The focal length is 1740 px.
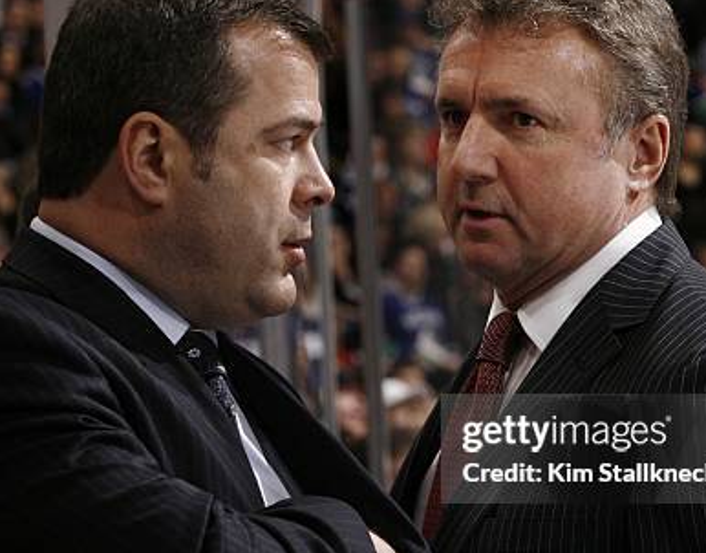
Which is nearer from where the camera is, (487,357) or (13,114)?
(487,357)

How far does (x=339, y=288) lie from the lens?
8055 mm

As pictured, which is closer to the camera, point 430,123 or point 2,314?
point 2,314

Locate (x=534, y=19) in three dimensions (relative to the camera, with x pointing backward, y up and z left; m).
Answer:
(-2.07, 0.30, -0.22)

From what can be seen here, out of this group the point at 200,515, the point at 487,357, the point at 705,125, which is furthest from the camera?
the point at 705,125

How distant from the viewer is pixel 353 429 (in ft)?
18.2

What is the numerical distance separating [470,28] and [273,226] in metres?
0.58

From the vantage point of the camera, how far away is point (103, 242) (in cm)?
164

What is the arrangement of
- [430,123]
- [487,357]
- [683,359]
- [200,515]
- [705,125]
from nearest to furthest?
[200,515]
[683,359]
[487,357]
[430,123]
[705,125]

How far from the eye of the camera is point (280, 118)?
1660mm

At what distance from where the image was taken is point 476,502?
1962 mm

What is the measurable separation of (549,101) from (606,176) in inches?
4.5

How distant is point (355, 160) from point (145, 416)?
262cm

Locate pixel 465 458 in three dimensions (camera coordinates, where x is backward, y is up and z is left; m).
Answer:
(-2.03, -0.21, -0.13)

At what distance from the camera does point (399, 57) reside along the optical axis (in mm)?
4444

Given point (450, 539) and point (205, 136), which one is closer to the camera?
point (205, 136)

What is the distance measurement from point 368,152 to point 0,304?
2.63 meters

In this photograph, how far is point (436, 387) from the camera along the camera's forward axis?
4638 mm

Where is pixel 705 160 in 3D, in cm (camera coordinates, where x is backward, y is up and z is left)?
(-1055, 70, -213)

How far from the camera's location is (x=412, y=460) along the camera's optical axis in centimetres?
221

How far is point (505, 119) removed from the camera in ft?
6.92

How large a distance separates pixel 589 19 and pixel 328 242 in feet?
6.13

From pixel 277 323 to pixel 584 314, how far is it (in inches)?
49.0
